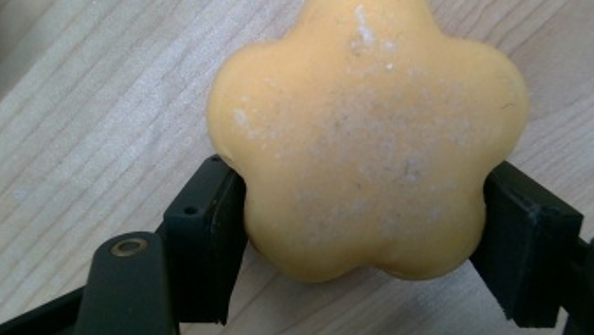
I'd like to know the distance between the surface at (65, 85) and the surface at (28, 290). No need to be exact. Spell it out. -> Six centimetres
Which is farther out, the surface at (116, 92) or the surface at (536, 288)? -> The surface at (116, 92)
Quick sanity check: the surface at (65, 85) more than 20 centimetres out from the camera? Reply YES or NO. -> NO
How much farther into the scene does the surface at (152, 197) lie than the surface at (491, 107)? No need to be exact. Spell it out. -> Four centimetres
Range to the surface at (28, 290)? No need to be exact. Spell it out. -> Twelve centimetres
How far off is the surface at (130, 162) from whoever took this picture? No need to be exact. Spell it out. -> Eleven centimetres
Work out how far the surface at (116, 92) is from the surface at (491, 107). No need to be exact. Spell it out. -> Nine centimetres
